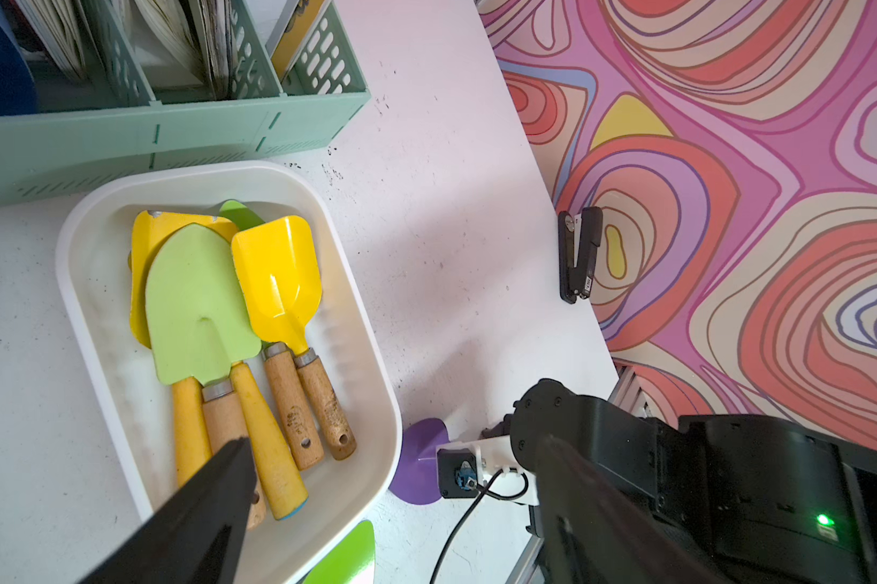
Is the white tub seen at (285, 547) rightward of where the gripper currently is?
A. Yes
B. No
B. No
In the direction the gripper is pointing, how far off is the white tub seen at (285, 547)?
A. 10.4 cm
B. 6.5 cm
B. 6.5 cm
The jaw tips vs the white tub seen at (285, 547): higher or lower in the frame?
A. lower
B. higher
B. higher
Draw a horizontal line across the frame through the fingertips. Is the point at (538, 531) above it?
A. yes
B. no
B. no
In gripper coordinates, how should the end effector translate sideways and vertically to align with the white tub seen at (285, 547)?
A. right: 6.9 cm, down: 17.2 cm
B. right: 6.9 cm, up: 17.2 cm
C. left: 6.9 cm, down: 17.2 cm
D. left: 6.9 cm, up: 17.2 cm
C. left: 6.9 cm, down: 17.2 cm
